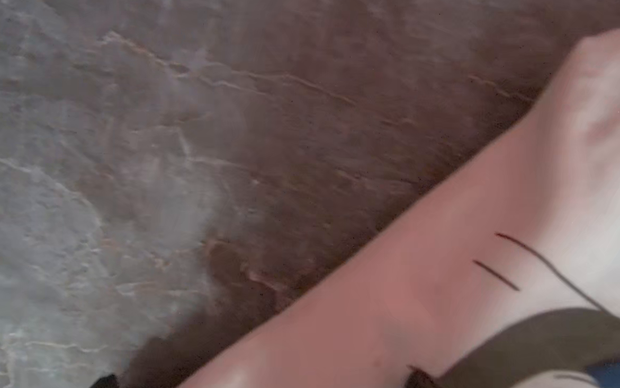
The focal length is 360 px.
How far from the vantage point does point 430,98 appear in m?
0.129

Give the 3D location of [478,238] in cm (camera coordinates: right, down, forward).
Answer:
(4.6, 1.1, 10.6)

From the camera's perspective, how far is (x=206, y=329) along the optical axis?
12.9cm

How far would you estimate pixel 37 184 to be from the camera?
124 millimetres

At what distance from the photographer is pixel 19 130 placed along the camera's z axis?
0.123 metres

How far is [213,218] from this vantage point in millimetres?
127

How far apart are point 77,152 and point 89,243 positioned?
0.107 ft

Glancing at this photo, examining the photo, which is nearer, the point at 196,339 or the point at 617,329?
the point at 617,329

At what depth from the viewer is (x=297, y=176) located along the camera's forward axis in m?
0.128

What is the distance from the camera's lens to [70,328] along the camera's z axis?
12.7cm

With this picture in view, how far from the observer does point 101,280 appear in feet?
0.415

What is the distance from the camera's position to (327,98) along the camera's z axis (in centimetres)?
12.7

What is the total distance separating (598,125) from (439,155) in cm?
4.0

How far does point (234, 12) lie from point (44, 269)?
116mm

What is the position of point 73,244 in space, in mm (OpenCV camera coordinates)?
(-91, 18, 125)

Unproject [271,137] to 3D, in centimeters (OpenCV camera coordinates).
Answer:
(-1.4, -1.9, 12.7)

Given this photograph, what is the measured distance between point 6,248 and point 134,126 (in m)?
0.068

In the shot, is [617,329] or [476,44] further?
[476,44]

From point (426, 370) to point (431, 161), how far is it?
6.3 centimetres

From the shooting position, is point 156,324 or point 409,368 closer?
point 409,368

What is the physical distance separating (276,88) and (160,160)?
49 millimetres
